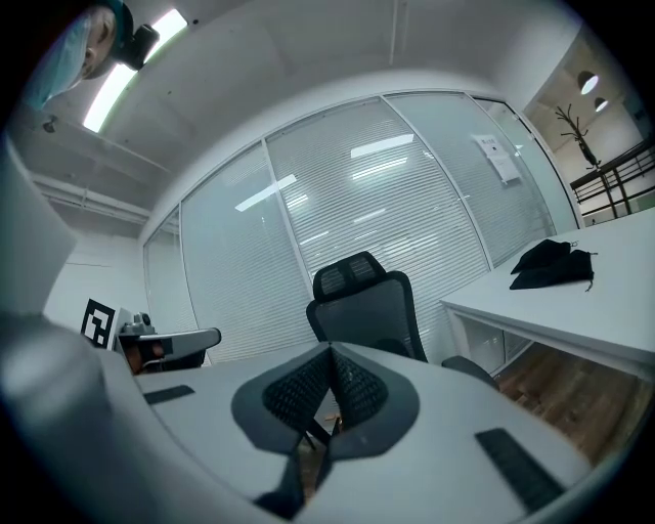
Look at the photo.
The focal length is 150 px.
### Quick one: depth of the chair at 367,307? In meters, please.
0.692 meters

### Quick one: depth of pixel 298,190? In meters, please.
0.947 meters

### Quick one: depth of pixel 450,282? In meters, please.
0.742 meters

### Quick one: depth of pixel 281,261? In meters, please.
0.932 meters

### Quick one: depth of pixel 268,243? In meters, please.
0.958 meters

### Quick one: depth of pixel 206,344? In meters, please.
0.137 meters

